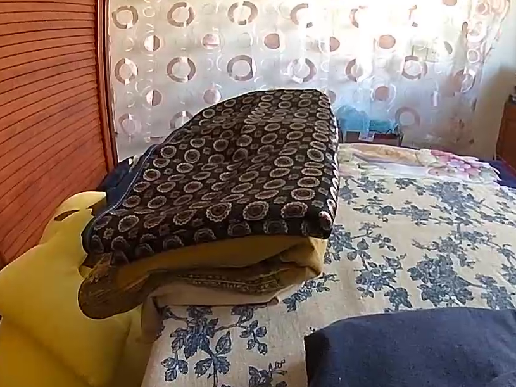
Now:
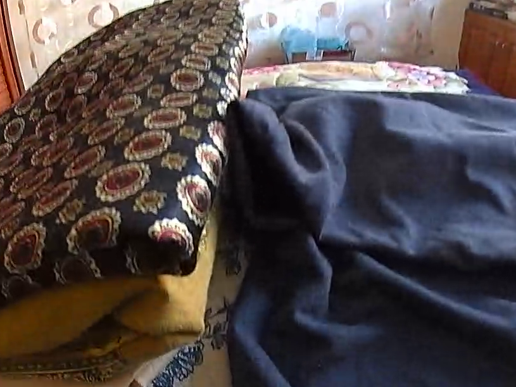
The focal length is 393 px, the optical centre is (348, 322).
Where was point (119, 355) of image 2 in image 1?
[277, 277]
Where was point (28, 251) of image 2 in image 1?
[257, 211]
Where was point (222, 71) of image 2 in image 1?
[331, 153]
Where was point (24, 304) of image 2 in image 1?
[237, 238]
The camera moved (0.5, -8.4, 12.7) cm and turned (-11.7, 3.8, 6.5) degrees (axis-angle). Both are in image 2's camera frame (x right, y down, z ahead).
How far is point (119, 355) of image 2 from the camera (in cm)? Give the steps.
Match in image 1: (277, 277)
Lens distortion: too large to triangulate
Depth: about 11.1 cm
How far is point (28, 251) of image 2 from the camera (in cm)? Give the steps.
Match in image 1: (257, 211)
Lens distortion: too large to triangulate
Depth: about 7.5 cm
